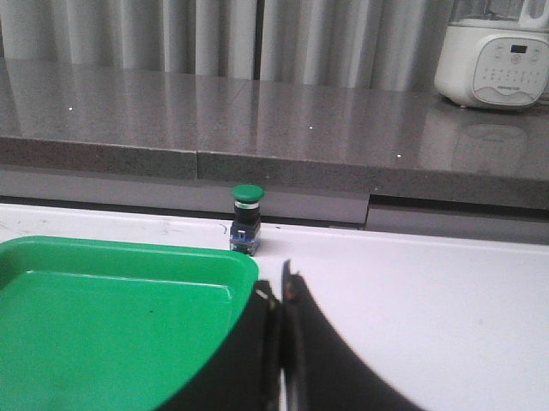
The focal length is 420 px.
Query: By how much, and which way, is the green tray seen at column 109, row 324 off to the side of the gripper in m?
Result: The left/right gap between the gripper fingers and the green tray seen at column 109, row 324 measures 0.145 meters to the left.
Query: Left or right: where is the green button seen at column 249, row 193 relative to the jaws?
Result: In the photo, the green button seen at column 249, row 193 is found to the left of the gripper.
Query: in the cam frame, jaws up or down toward the green tray seen at column 109, row 324
Result: Per the wrist feed, pointing the jaws at the green tray seen at column 109, row 324 needs a move down.
Query: After going 0.1 meters forward, am I still short of the green tray seen at column 109, row 324? (yes/no)
Result: yes
